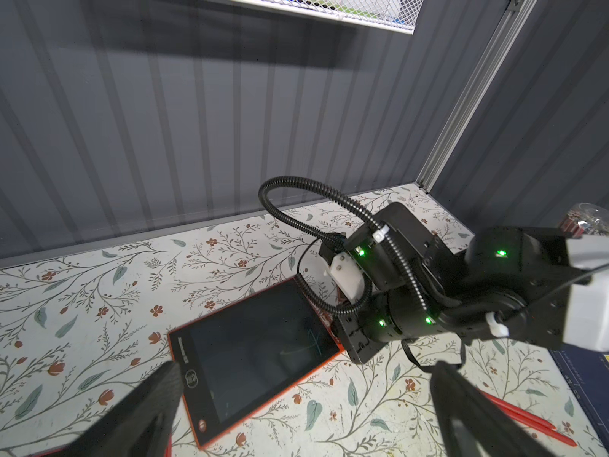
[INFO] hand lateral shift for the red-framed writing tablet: left: 68 mm
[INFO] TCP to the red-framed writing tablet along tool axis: 181 mm
